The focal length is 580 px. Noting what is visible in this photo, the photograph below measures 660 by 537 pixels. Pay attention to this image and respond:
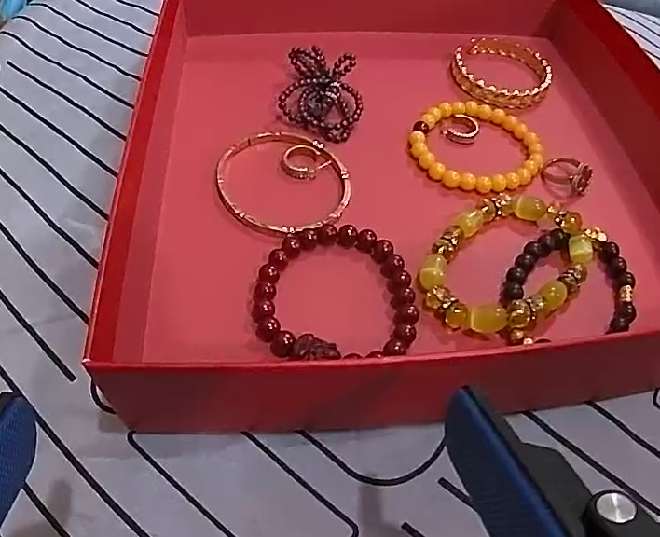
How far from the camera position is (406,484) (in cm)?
17.1

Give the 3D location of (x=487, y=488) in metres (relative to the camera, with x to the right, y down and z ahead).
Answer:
(0.029, 0.039, 0.095)

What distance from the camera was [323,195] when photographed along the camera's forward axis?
0.24m

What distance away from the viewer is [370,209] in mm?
237

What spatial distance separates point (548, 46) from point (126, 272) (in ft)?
0.96

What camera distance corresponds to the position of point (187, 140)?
25.5 cm

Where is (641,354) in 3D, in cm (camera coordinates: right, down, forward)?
(9.8, 2.7, 15.8)

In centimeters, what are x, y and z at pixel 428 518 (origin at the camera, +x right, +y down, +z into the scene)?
(3.3, 7.7, 16.5)

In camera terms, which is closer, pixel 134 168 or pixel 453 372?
pixel 453 372

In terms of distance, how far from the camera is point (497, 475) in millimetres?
90

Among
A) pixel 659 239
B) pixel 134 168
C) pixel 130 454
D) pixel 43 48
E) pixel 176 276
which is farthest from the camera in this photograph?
pixel 43 48

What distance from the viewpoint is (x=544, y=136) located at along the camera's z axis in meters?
0.27

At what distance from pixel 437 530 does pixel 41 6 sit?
1.305 ft

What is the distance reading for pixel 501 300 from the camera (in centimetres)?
21.1

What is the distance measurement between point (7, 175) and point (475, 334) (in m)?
0.22

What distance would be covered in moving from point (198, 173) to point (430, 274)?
10.9 centimetres

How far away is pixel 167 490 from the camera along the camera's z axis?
16.4cm

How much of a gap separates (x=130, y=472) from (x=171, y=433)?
1.9 centimetres

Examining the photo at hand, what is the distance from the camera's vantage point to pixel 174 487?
165mm

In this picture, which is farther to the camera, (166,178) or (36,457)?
(166,178)

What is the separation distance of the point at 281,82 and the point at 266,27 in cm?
5.0

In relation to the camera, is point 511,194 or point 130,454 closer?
point 130,454

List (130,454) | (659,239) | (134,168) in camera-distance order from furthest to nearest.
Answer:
1. (659,239)
2. (134,168)
3. (130,454)
